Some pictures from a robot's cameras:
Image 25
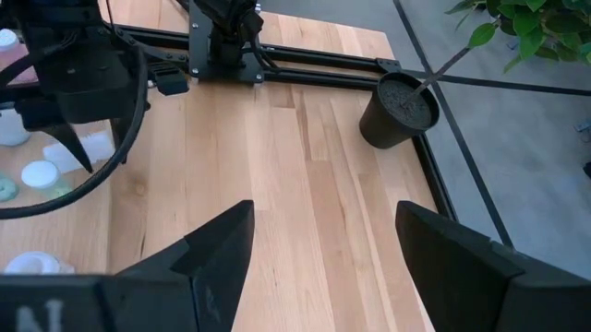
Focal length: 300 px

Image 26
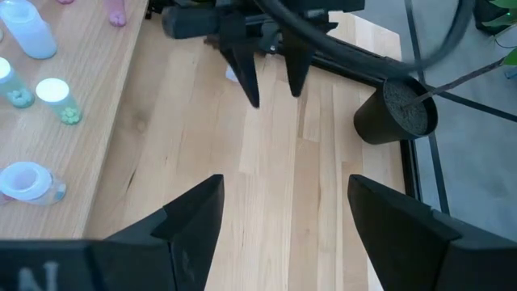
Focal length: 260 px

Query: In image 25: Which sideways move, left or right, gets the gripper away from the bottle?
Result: right
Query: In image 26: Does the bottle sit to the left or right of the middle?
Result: left
